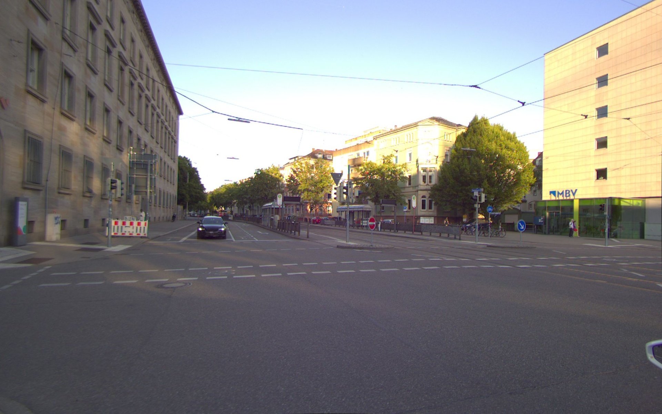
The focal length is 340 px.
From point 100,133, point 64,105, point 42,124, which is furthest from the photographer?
point 100,133

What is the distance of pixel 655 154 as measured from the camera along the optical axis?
32768 mm

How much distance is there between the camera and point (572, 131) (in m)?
40.6

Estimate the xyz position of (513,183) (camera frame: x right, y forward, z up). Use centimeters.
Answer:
(2392, 4522, 328)

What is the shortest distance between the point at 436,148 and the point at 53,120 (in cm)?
4811

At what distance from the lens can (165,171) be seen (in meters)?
52.6

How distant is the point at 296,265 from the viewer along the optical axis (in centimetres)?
995

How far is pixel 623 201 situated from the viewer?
3553 centimetres

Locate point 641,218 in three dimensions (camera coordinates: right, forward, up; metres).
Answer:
(30.47, 33.60, -0.90)

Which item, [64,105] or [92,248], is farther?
[64,105]

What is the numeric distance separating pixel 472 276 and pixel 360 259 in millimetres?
4029

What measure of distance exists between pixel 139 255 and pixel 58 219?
27.4 feet

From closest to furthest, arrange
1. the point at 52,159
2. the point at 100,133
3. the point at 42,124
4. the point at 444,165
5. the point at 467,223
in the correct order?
1. the point at 42,124
2. the point at 52,159
3. the point at 100,133
4. the point at 467,223
5. the point at 444,165

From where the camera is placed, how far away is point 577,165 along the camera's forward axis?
131ft

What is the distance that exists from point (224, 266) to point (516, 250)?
12720 millimetres

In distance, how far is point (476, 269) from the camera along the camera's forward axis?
9.59m

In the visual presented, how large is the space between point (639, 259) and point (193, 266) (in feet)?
52.7

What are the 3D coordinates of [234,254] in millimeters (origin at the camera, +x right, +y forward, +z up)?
(-3783, 13012, -1642)

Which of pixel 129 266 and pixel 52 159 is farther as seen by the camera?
pixel 52 159

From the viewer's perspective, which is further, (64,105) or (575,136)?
(575,136)

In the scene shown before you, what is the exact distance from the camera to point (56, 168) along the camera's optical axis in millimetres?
17807

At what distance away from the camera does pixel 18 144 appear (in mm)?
14467

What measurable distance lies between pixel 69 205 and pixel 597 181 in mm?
48135
